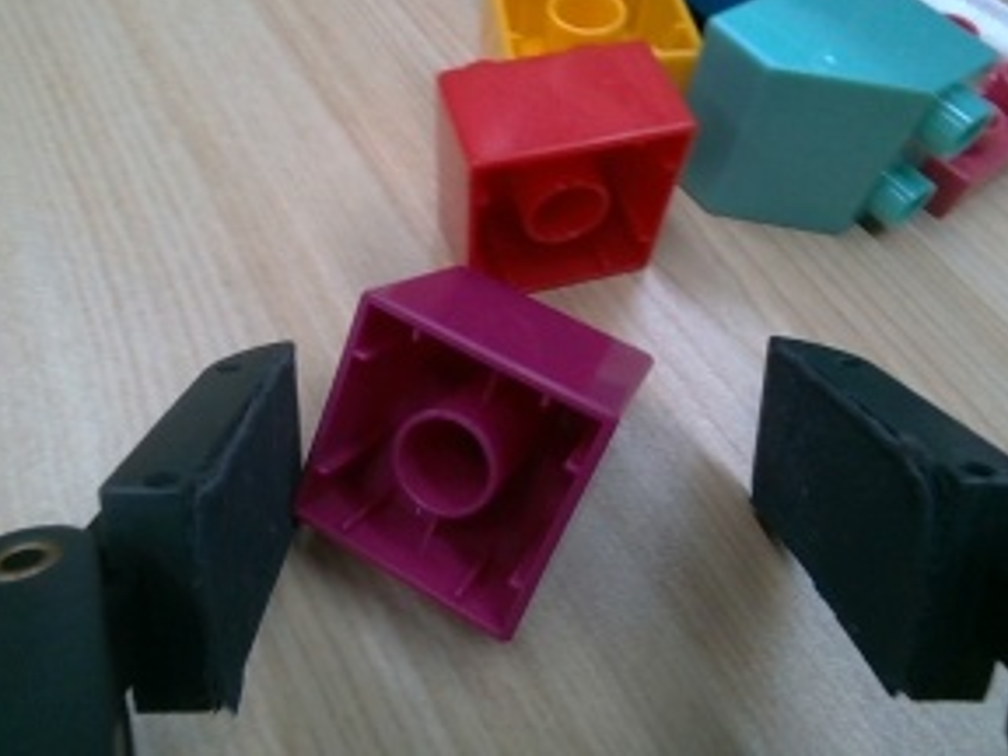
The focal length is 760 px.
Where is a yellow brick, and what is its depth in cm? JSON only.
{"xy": [593, 1], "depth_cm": 13.0}
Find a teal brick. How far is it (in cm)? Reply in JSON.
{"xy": [820, 96], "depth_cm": 10.9}
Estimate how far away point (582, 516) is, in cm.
10.5
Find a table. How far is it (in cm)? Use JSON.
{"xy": [82, 145], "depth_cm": 13.9}
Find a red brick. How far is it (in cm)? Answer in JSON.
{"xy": [561, 162], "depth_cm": 10.6}
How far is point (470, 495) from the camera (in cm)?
8.8
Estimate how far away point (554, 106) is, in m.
0.10
